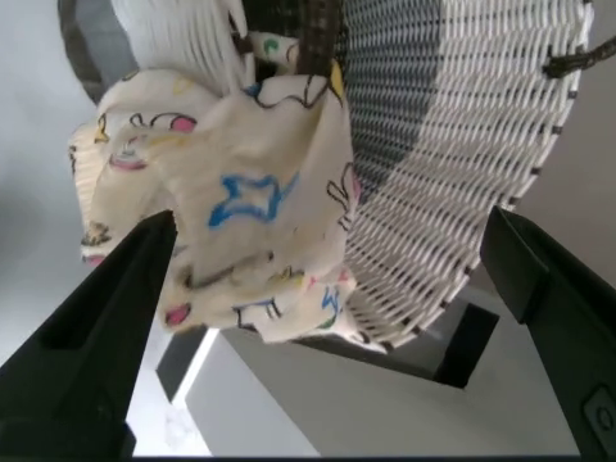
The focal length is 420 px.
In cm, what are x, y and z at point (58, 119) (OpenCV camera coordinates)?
(-32.3, -14.3, 52.3)

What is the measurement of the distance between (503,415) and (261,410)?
2.378ft

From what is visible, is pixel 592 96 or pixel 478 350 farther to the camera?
pixel 478 350

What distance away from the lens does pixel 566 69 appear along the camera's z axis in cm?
33.5

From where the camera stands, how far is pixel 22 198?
52.6 centimetres

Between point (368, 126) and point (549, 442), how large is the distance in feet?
2.680

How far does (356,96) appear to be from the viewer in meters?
0.536

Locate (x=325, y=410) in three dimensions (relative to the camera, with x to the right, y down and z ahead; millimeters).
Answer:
(22, 230, 530)

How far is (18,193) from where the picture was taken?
0.523 meters

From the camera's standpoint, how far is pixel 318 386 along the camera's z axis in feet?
1.952

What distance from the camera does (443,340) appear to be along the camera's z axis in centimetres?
112.8

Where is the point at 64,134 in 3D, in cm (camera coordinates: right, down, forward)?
(-31.8, -12.7, 52.9)

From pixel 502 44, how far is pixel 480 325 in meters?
0.881

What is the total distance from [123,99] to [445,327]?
1.065m

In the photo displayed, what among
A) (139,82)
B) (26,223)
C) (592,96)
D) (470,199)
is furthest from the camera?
(592,96)

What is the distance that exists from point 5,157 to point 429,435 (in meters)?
0.716

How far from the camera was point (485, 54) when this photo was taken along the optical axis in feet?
1.306

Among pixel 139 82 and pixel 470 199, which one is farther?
pixel 470 199

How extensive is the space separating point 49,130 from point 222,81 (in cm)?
44.4

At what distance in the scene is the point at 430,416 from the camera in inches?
28.97

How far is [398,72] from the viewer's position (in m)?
0.485

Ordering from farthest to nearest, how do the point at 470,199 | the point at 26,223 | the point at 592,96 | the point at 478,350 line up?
the point at 478,350, the point at 592,96, the point at 26,223, the point at 470,199

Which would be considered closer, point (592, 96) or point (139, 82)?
point (139, 82)
